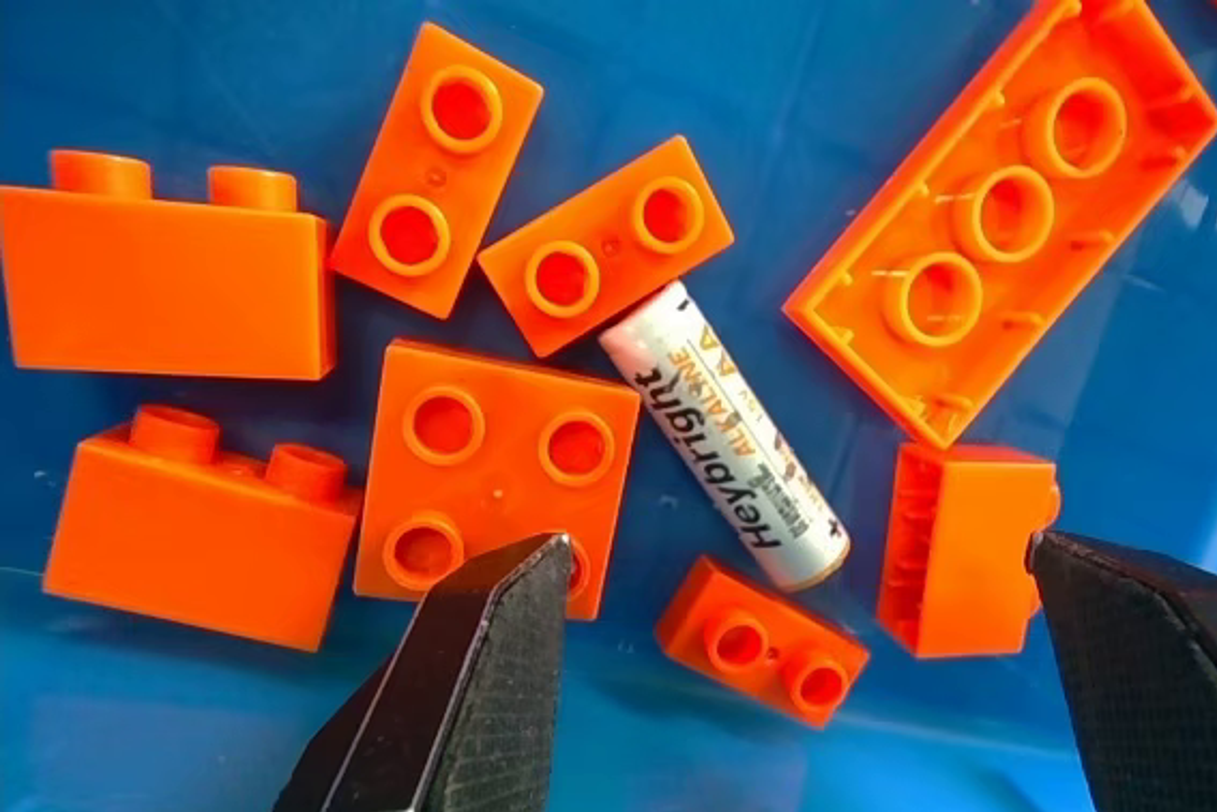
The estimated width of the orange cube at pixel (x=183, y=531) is 21 millimeters.
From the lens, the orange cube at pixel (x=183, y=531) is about 102 millimeters away.
